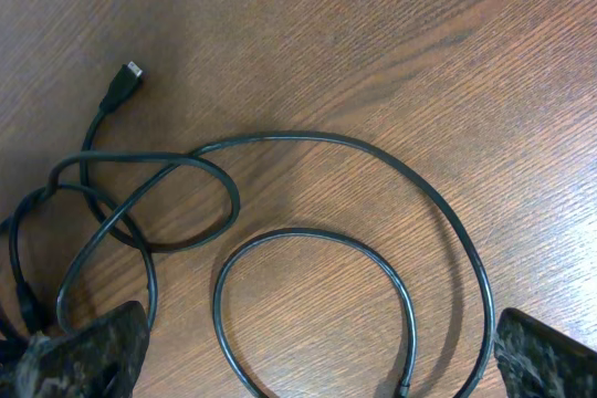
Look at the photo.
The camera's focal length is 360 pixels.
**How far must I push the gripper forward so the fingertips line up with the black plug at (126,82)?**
19.5 cm

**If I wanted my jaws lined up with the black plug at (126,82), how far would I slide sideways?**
14.4 cm left

